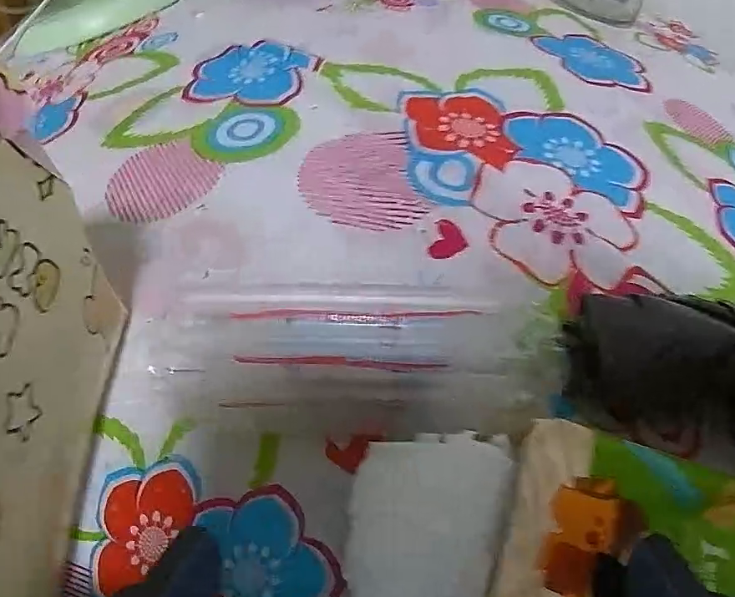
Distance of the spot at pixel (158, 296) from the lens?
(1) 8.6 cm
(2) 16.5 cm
(2) 16.5 cm
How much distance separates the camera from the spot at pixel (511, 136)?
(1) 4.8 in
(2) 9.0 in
(2) 9.0 in
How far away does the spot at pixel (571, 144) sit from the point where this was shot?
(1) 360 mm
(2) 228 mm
(2) 228 mm
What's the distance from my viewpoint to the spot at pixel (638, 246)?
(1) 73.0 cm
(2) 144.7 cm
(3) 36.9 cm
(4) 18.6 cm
(4) 18.6 cm
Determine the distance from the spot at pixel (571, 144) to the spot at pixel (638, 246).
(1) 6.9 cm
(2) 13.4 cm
(1) 6.9 cm
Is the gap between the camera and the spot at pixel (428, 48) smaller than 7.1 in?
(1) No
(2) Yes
(1) No
